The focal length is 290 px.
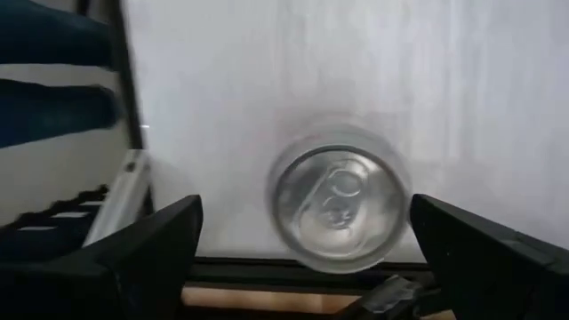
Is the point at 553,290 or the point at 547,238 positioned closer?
the point at 553,290

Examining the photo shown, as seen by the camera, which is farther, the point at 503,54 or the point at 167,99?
the point at 167,99

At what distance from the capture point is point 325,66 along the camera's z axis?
221 millimetres

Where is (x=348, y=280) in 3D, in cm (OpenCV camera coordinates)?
(5.4, 10.1, 24.1)

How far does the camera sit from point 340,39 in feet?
0.707

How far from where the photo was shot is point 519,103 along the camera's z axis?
0.200 meters

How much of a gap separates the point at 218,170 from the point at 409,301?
18.1cm

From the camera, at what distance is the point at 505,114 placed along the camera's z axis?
0.665 feet

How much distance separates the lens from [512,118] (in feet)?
0.664

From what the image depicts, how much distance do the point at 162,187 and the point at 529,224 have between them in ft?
0.993

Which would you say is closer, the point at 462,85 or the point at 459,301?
the point at 459,301

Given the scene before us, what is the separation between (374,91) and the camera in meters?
0.218

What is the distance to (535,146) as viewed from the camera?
0.665 feet

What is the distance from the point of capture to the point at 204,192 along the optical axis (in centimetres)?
26.4

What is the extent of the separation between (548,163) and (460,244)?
183 mm

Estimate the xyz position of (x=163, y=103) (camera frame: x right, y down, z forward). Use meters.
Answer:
(-0.107, -0.050, 0.255)

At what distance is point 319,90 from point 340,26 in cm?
4.8
